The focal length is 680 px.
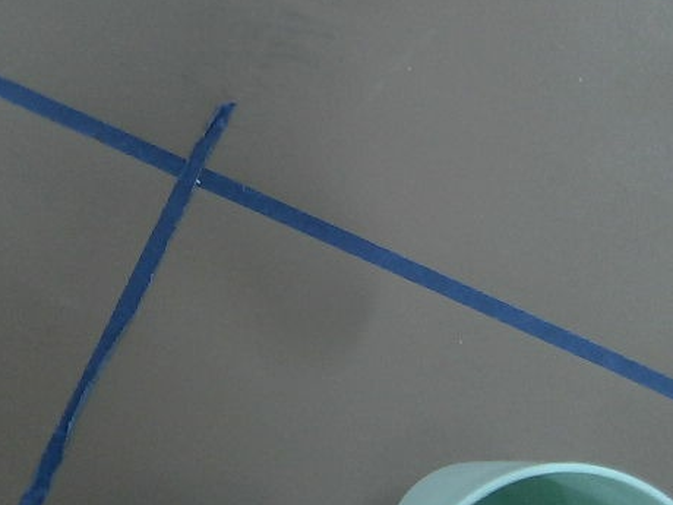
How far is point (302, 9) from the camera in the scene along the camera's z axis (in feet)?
1.126

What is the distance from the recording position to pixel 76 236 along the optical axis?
0.320 meters

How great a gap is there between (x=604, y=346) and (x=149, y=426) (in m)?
0.230

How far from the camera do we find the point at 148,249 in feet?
1.064

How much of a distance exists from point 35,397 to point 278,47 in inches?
7.98

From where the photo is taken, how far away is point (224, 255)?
32.9 cm

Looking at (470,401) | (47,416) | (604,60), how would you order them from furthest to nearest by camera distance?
1. (604,60)
2. (470,401)
3. (47,416)

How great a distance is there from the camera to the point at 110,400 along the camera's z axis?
12.47 inches

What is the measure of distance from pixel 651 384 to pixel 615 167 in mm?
114

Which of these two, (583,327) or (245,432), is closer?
(245,432)

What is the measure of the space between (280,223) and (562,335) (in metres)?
0.154

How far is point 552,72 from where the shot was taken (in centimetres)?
35.6

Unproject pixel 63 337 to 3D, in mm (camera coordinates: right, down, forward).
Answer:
(-126, 39, 316)

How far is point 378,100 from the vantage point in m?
0.344

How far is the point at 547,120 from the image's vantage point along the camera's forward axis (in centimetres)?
35.4

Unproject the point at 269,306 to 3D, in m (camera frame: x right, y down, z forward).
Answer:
(-0.032, 0.026, 0.330)

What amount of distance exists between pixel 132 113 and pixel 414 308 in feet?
0.546

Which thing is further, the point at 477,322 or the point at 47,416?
the point at 477,322

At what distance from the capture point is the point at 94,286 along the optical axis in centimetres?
32.0

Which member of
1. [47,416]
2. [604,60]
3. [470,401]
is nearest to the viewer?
[47,416]

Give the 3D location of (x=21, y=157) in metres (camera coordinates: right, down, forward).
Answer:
(-0.147, -0.044, 0.320)

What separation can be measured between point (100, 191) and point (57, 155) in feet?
0.084
